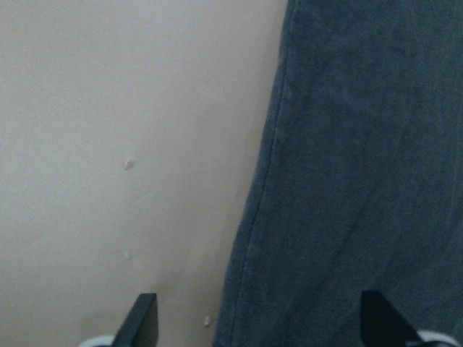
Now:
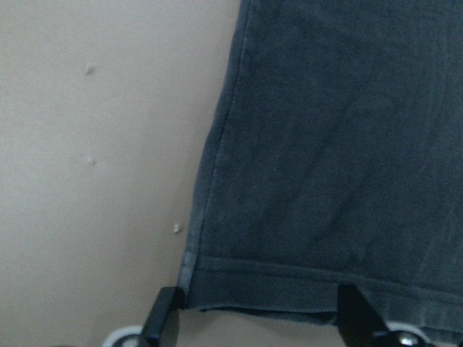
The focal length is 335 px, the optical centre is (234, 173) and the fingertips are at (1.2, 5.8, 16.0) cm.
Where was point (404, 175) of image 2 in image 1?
[429, 256]
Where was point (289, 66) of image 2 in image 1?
[318, 152]
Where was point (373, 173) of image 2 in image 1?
[399, 256]
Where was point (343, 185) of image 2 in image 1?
[370, 270]
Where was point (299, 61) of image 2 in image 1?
[328, 146]
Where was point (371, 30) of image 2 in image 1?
[397, 109]
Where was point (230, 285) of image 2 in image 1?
out of view
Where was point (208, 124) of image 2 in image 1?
[239, 214]
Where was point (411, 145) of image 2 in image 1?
[437, 224]
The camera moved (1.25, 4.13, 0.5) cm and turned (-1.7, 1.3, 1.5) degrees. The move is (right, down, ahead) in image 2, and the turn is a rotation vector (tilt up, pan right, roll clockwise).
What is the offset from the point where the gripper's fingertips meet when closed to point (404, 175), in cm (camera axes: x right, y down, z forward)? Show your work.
Match in image 1: (429, 256)
Lens distortion: small
With the camera's turn undone = (429, 256) rotated by (1.7, -1.3, -1.5) degrees = (420, 240)
Disparity in y = 240 - 175 = 65 px
Pixels from centre = 240 - 173 = 67 px
Depth = (focal length * move down - pixels from centre * move ahead) / disparity = (335 * 4.13 - 67 * 0.5) / 65 = (1383.55 - 33.5) / 65 = 1350.05 / 65 = 20.8 cm
Right of the camera = (x - centre x) * depth / focal length = (404 - 234) * 20.8 / 335 = 10.6 cm
Down from the camera = (y - centre y) * depth / focal length = (175 - 173) * 20.8 / 335 = 0.1 cm
Offset = (right, down, depth) - fingertips = (10.6, 0.1, 20.8) - (1.2, 5.8, 16.0) = (9.4, -5.7, 4.8) cm
Between the fingers? no
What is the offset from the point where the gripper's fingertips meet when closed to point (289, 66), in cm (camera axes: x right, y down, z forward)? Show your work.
Match in image 1: (318, 152)
Lens distortion: small
With the camera's turn undone = (318, 152) rotated by (1.7, -1.3, -1.5) degrees = (309, 140)
Disparity in y = 140 - 66 = 74 px
Pixels from centre = 140 - 173 = -33 px
Depth = (focal length * move down - pixels from centre * move ahead) / disparity = (335 * 4.13 - (-33) * 0.5) / 74 = (1383.55 - (-16.5)) / 74 = 1400.05 / 74 = 18.9 cm
Right of the camera = (x - centre x) * depth / focal length = (289 - 234) * 18.9 / 335 = 3.1 cm
Down from the camera = (y - centre y) * depth / focal length = (66 - 173) * 18.9 / 335 = -6.0 cm
Offset = (right, down, depth) - fingertips = (3.1, -6.0, 18.9) - (1.2, 5.8, 16.0) = (1.9, -11.8, 2.9) cm
Between the fingers? no
